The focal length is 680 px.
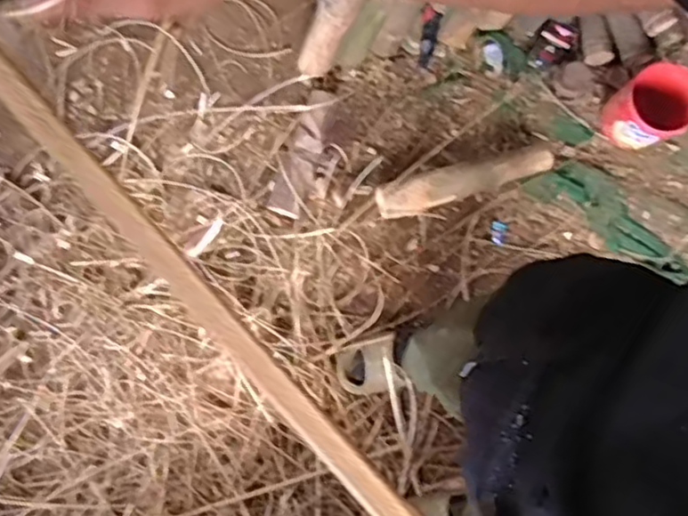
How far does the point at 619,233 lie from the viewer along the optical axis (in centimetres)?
145.6

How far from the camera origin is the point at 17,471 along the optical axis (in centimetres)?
132.1

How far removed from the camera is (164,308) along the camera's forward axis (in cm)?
134.2

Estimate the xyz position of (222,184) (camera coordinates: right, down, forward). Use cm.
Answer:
(-26.0, -15.8, 145.4)

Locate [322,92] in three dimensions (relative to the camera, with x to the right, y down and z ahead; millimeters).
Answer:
(-46, -352, 1452)

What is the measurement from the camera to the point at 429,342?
30.05 inches

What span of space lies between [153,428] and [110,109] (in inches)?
27.63

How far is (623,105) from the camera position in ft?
4.620

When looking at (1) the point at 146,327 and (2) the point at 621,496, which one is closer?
(2) the point at 621,496

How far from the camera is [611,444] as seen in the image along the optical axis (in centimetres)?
38.1

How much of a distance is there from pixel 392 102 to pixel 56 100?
74.1cm

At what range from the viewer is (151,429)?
4.352 feet

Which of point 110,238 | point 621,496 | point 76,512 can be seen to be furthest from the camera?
point 110,238

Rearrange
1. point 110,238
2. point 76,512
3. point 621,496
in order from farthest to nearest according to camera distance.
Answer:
1. point 110,238
2. point 76,512
3. point 621,496

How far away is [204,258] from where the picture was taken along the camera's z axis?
54.89 inches

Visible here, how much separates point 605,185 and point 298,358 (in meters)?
0.747

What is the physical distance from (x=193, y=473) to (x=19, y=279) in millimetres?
550

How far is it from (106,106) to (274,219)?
46.5 centimetres

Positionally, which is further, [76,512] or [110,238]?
[110,238]

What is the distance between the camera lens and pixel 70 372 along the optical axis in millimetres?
1357

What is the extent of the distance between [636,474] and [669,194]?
127.3cm

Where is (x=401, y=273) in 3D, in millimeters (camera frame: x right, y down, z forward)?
(120, 32, 1433)

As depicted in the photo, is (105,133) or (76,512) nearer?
(76,512)
